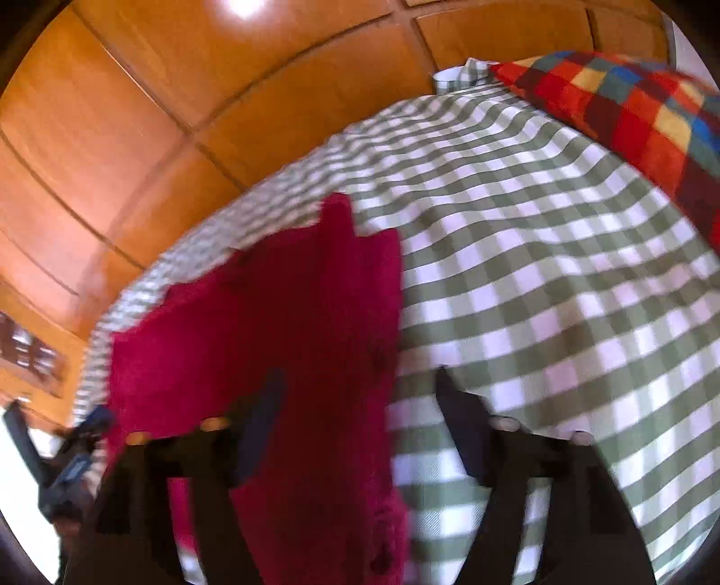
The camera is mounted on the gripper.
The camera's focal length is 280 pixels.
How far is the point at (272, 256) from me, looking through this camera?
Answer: Looks like 20.3 centimetres.
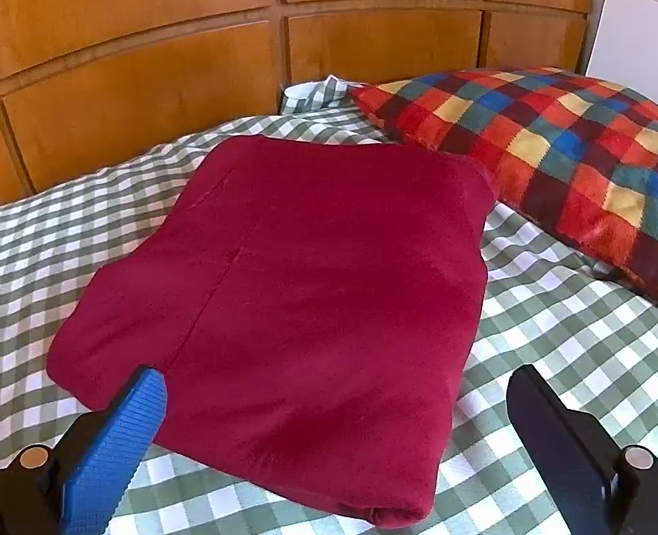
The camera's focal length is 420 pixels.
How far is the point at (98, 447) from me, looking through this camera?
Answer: Looks like 7.2 centimetres.
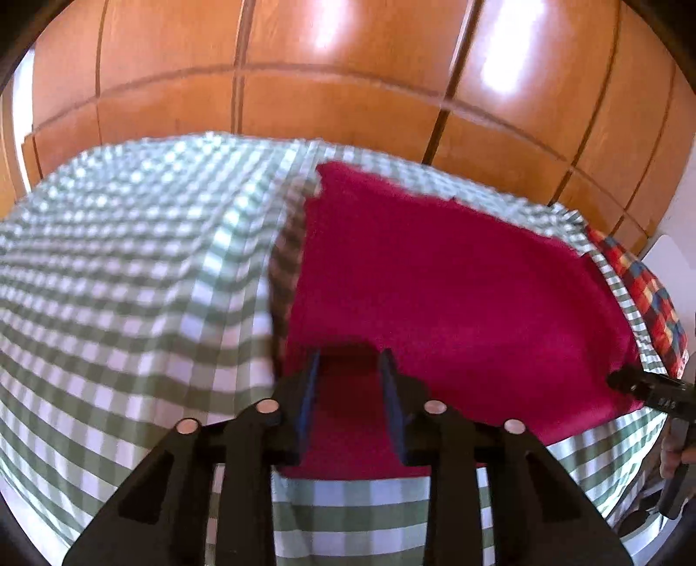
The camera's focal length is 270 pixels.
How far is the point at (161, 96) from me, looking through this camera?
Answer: Looks like 33.5 centimetres.
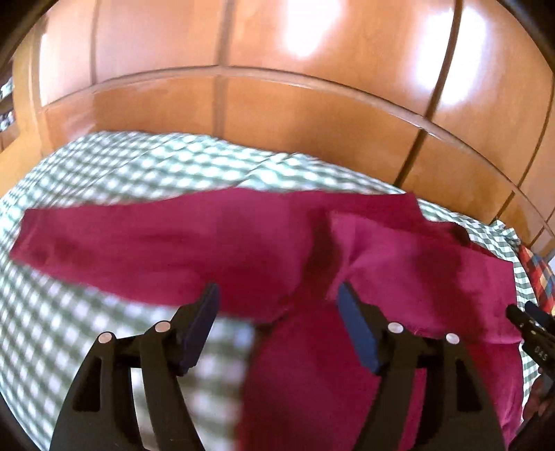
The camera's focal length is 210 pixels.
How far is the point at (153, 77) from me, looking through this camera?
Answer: Looks like 30.5 centimetres.
